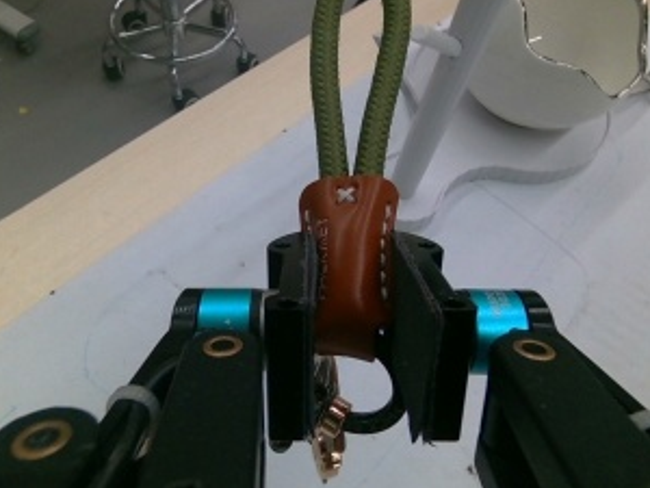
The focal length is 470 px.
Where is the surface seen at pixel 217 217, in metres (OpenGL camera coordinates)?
(-0.074, 0.018, -0.322)

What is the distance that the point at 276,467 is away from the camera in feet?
0.82

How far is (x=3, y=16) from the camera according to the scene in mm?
1190

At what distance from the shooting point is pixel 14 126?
111.2 cm

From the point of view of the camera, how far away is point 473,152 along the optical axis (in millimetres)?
356

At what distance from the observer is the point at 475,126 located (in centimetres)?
36.9

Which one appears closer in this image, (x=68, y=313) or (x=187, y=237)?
(x=68, y=313)

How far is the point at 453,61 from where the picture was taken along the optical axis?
0.744 ft

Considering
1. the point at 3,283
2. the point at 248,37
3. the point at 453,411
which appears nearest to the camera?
the point at 453,411

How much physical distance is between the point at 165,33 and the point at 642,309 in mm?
1166

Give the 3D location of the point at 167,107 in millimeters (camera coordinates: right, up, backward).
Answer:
(-401, 348, -1185)

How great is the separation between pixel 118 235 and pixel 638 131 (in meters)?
0.43

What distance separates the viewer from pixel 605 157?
1.273ft

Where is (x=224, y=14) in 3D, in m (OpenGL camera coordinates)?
(-0.272, 0.617, -1.256)

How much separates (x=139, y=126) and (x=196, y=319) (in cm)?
119.1

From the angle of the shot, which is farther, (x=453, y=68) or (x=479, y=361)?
(x=453, y=68)

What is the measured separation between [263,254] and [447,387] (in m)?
0.24

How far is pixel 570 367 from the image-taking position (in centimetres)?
6.7

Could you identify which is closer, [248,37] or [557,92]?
[557,92]

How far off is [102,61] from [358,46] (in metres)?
0.98

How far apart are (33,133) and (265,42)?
0.65 meters

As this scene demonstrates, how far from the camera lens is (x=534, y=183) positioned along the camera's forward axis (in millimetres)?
364

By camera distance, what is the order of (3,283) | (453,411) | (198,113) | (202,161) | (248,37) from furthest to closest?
(248,37), (198,113), (202,161), (3,283), (453,411)
